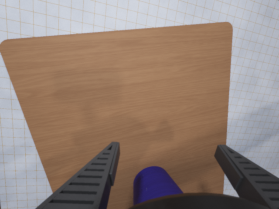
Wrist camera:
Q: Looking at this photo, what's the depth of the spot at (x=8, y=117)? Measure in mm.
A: 162 mm
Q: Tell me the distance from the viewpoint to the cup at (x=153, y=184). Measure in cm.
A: 17.8 cm
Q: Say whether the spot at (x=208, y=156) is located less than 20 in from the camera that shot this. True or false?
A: true
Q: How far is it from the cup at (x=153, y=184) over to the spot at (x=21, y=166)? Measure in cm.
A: 17.6 cm
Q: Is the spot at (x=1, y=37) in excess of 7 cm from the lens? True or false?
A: true
